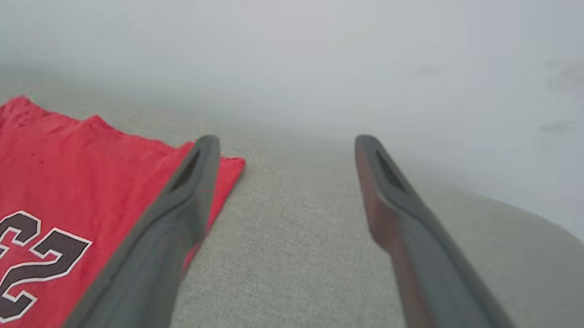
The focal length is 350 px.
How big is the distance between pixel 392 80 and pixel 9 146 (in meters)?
0.52

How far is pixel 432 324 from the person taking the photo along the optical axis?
63 mm

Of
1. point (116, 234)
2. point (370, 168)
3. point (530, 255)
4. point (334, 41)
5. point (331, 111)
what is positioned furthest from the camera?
point (331, 111)

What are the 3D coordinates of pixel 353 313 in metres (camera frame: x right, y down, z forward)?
(0.050, 0.123, 0.300)

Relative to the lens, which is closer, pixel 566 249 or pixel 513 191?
pixel 566 249

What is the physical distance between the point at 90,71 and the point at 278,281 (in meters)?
0.62

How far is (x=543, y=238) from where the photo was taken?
0.40 m

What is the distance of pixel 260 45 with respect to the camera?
1.785 feet

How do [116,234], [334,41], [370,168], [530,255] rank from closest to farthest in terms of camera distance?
[370,168], [116,234], [530,255], [334,41]

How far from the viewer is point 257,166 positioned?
16.31 inches

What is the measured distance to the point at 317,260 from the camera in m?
0.33

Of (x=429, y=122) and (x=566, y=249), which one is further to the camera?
(x=429, y=122)

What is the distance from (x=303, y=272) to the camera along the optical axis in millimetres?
320

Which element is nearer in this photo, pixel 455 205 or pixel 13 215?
pixel 13 215

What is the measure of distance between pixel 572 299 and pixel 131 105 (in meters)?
0.56

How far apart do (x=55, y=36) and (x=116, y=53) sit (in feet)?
0.46

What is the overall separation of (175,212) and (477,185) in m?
0.64

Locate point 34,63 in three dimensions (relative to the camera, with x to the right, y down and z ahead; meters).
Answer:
(-0.568, -0.219, 0.710)

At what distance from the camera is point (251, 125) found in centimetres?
66.2

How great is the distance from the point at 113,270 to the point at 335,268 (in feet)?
0.92

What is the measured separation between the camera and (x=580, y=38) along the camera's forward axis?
419 millimetres

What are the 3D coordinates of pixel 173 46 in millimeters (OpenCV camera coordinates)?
(-212, -209, 588)

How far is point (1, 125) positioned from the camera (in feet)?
1.33
